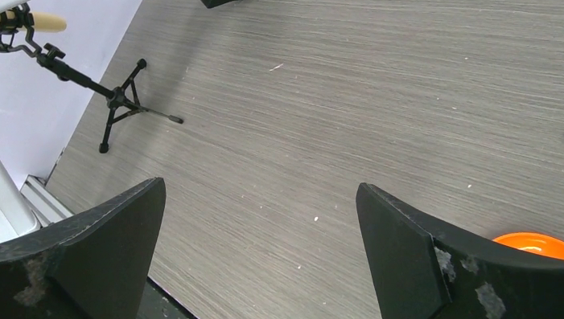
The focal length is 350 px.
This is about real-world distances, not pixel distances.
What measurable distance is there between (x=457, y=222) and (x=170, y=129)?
45.5cm

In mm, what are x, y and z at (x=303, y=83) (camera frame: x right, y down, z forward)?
(31, -110, 503)

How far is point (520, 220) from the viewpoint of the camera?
34.9cm

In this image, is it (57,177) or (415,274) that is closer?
(415,274)

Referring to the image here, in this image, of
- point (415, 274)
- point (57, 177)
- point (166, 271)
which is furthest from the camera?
point (57, 177)

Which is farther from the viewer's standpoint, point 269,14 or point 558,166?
point 269,14

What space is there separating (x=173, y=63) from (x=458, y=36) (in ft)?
1.55

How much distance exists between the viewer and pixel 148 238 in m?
0.13

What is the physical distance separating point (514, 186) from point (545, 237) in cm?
6.1

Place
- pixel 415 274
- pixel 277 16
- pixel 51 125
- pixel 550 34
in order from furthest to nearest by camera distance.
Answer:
pixel 51 125 → pixel 277 16 → pixel 550 34 → pixel 415 274

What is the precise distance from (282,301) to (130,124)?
43.5cm

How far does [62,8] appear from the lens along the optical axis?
26.64 inches

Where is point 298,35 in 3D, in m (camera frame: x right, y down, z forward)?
(0.024, -0.191, 0.531)

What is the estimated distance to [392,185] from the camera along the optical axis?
410 mm

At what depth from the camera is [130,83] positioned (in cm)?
62.9

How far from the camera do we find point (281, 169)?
18.87 inches

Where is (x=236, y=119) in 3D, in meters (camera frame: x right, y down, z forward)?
(-0.071, -0.063, 0.538)

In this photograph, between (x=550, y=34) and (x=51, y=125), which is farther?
(x=51, y=125)

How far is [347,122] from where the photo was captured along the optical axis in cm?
45.5

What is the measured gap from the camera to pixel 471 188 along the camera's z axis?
37.4 centimetres

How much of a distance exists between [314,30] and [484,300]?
1.664 feet

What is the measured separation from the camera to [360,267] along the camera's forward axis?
400 mm

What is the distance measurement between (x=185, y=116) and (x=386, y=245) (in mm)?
525
